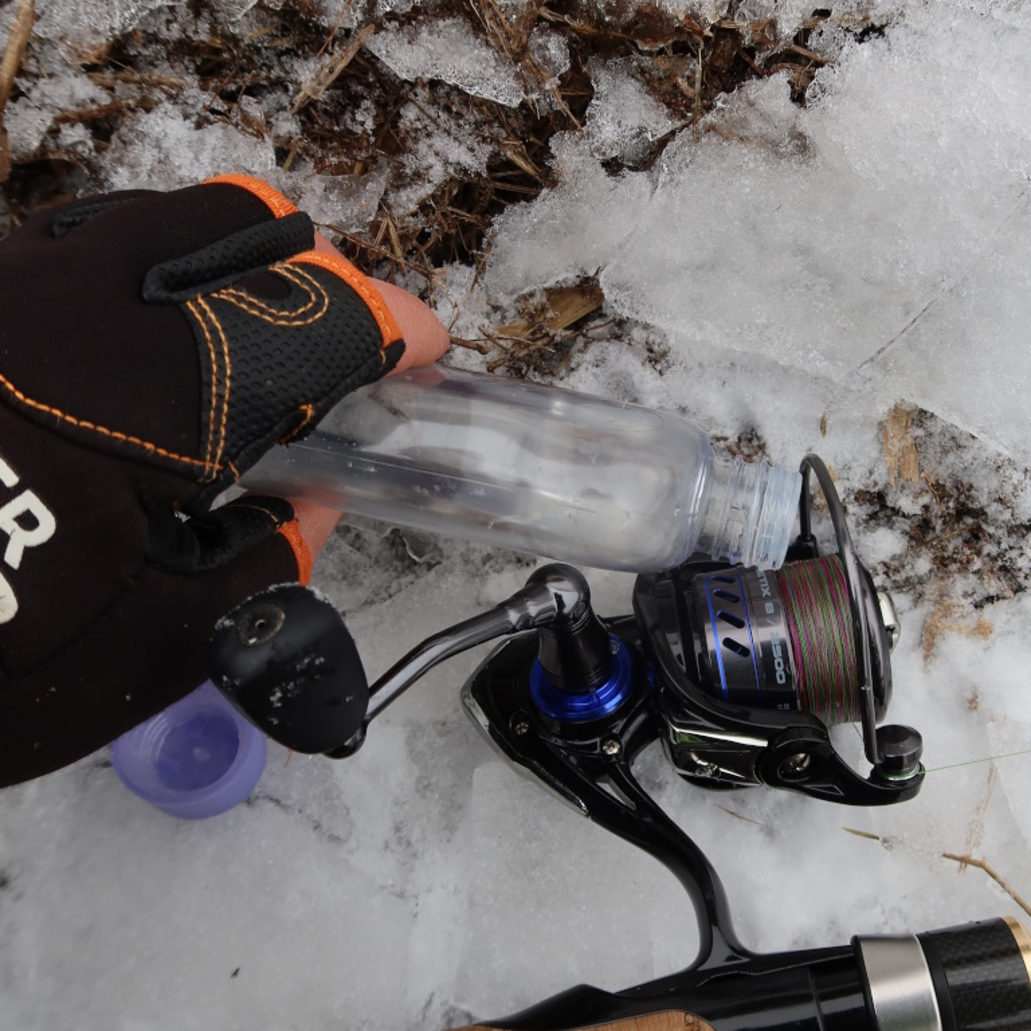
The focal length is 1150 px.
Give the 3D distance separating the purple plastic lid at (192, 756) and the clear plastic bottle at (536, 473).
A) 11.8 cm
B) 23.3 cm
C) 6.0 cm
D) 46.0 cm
A

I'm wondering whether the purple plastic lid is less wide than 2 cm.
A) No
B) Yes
A

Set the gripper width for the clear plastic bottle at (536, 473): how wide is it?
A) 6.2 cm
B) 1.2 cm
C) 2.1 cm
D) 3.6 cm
D

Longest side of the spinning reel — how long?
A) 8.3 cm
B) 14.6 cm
B

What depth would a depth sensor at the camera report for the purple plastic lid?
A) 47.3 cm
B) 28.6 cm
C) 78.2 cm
B

